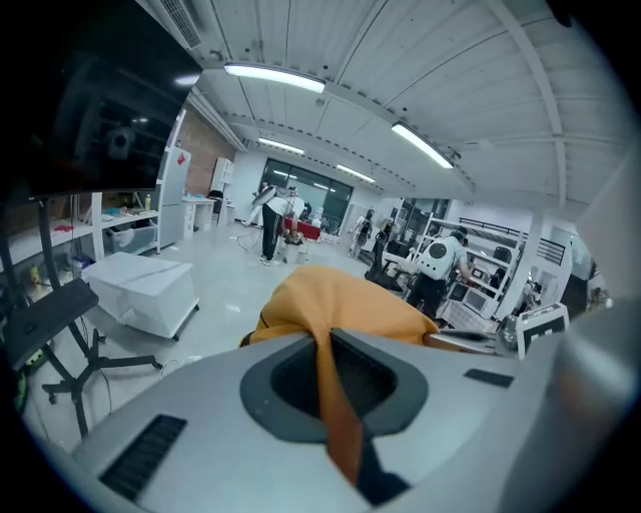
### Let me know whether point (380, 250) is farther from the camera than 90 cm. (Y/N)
Y

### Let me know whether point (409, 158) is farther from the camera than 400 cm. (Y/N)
N

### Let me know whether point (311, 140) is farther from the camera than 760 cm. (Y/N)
N

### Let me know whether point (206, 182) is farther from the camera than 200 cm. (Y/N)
Y

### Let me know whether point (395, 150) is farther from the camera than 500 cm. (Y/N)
N

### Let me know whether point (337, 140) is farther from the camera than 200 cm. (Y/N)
Y

